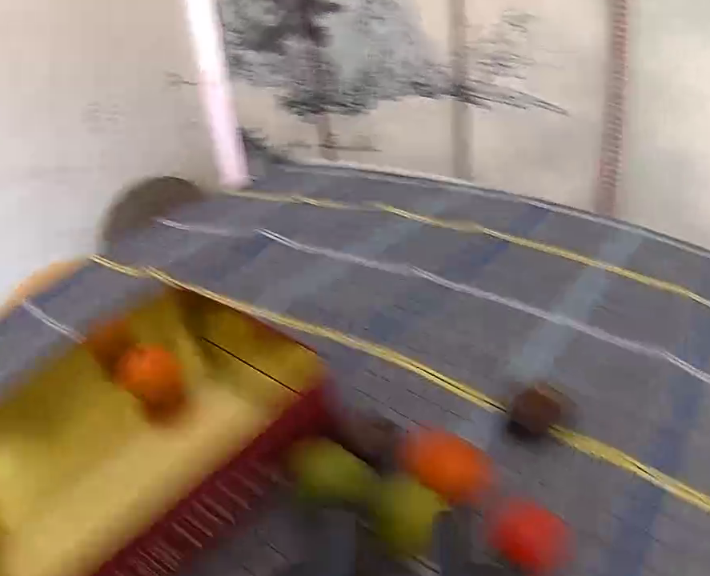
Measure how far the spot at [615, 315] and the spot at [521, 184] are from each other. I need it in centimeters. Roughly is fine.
Roughly 76 centimeters.
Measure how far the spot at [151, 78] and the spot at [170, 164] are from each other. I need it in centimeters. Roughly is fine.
Roughly 35 centimeters.
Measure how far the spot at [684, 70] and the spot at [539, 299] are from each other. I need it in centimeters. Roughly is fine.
Roughly 58 centimeters.
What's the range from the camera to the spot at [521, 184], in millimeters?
Roughly 1041 millimeters.
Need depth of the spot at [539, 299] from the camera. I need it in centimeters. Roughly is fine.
Roughly 37 centimeters.
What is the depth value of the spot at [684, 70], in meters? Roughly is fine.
Roughly 0.61 meters.
